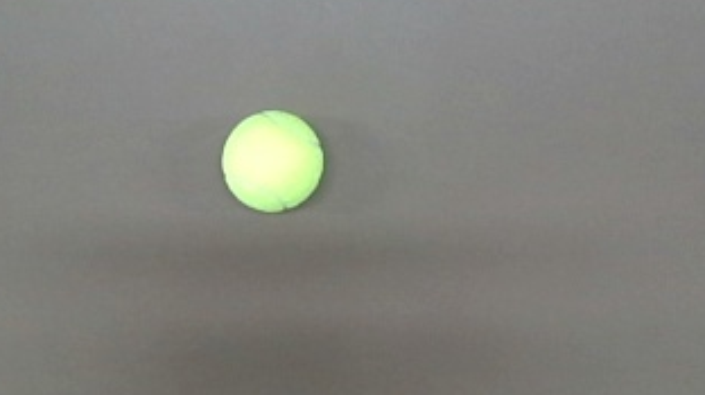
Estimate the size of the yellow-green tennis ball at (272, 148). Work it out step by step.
Actual size: about 6.5 cm
Endpoints: (272, 111), (272, 211)
Apparent size = 211 - 111 = 100 px
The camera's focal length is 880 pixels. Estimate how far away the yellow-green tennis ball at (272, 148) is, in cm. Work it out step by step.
Depth = focal length * actual size / apparent size = 880 * 6.5 / 100 = 57.2 cm
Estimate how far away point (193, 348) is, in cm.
62.6
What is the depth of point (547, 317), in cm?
62.2
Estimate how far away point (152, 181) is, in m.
0.61
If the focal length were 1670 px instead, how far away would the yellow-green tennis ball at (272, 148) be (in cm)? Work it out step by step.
Depth = focal length * actual size / apparent size = 1670 * 6.5 / 100 = 108.5 cm
